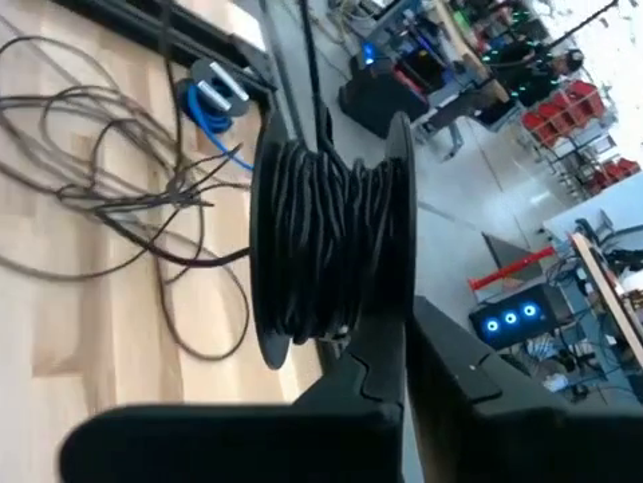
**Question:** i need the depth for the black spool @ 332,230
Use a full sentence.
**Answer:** From where the picture was taken, the black spool @ 332,230 is about 0.11 metres away.

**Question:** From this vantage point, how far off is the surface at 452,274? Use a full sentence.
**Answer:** The distance between the lens and the surface at 452,274 is 2.77 metres.

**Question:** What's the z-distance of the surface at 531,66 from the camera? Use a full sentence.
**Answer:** The surface at 531,66 lies at roughly 3.08 metres from the camera.

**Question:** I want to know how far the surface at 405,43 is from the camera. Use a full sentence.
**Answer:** The surface at 405,43 has a depth from the camera of 3.06 metres.

